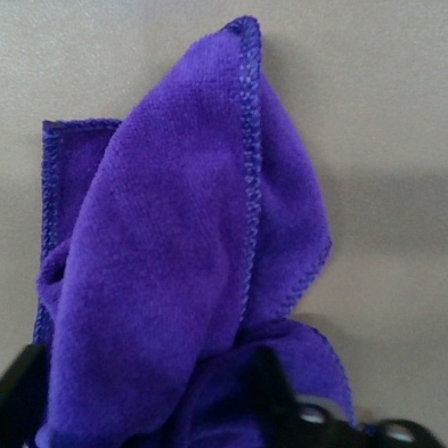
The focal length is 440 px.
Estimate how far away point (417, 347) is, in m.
0.17
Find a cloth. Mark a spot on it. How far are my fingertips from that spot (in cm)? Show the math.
Where the fingertips would meet: pixel (153, 363), depth ≈ 16.4 cm
Cloth: pixel (186, 234), depth ≈ 12.5 cm
Forward = object depth − fingertip depth = 12.5 − 16.4 = -3.9 cm
Right of the fingertips ≈ 1.2 cm
Down from the fingertips ≈ -5.1 cm
Straight-line distance = √(forward² + right² + down²) = √((-3.9)² + 1.2² + (-5.1)²) = 6.5 cm
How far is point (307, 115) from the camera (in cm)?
15.8
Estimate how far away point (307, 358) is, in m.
0.15
